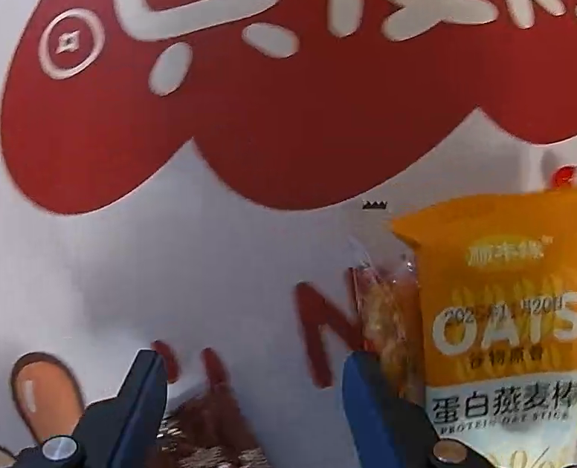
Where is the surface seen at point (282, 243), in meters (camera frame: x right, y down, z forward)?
(-0.002, 0.003, 0.136)

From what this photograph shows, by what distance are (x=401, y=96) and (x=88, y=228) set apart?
10.9 cm

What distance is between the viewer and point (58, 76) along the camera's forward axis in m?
0.141

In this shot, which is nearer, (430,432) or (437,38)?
(430,432)

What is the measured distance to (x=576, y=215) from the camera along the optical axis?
10.0 centimetres

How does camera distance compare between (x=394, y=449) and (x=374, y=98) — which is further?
(x=374, y=98)

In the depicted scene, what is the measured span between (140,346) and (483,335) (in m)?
0.097

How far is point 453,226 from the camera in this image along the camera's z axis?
0.352 feet

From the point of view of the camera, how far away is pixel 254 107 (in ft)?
0.462

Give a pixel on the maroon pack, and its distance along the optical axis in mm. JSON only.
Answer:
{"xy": [207, 458], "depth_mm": 119}

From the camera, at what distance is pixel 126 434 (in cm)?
8.1

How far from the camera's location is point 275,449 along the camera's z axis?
0.128m

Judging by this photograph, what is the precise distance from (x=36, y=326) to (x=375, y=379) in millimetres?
106

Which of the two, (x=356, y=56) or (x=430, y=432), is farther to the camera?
(x=356, y=56)

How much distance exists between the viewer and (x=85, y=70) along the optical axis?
0.141 meters

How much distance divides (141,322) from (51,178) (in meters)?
0.057

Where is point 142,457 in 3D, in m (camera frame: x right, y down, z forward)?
(-0.030, 0.047, 0.084)

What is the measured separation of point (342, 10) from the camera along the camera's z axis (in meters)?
0.146
